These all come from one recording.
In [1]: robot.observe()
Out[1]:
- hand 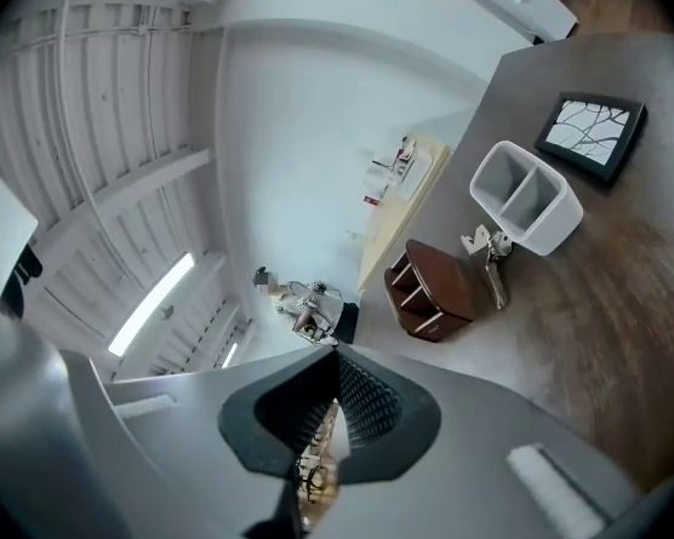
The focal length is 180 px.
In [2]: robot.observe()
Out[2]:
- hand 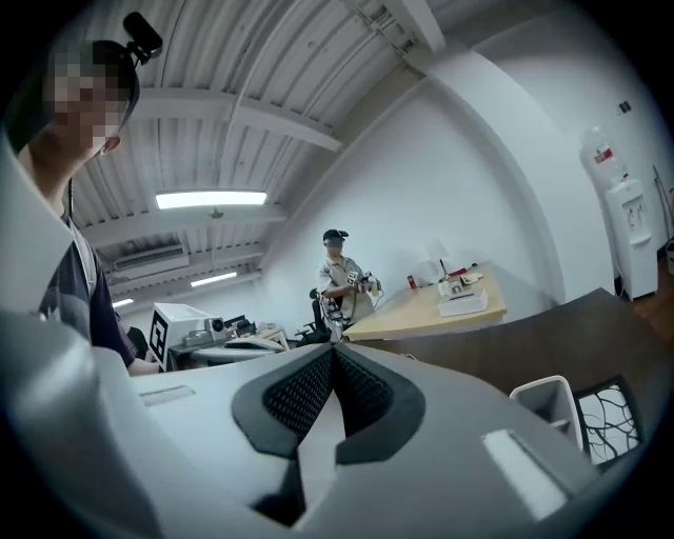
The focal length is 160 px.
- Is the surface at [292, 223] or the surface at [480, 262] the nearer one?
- The surface at [480, 262].
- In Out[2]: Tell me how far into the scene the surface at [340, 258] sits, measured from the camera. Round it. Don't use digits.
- One hundred forty-nine centimetres.
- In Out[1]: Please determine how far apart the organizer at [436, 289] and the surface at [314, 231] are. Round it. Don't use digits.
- One hundred ninety-nine centimetres.
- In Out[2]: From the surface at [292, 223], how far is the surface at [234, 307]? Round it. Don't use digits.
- Three hundred forty-four centimetres.
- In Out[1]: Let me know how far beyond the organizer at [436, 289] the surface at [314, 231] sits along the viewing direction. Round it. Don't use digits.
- One hundred eighty-nine centimetres.
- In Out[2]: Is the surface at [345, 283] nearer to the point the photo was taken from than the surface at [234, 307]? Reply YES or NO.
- YES.
